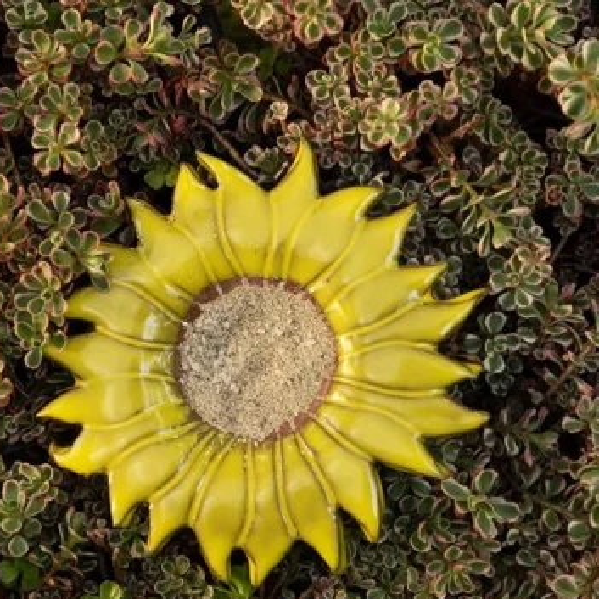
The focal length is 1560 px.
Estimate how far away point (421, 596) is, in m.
0.541
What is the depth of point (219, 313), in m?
0.518
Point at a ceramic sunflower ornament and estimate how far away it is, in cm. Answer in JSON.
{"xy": [262, 367], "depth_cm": 51.3}
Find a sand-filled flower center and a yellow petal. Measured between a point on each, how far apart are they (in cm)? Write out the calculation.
Sand-filled flower center: pixel (257, 358), depth ≈ 51.3 cm
Yellow petal: pixel (414, 409), depth ≈ 51.2 cm
Offset across the image ≈ 5.4 cm
Depth offset = 51.3 - 51.2 = 0.1 cm
Straight-line distance = √(offset across the image² + depth offset²) = √(5.4² + 0.1²) = 5.4 cm
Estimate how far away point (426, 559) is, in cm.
54.2
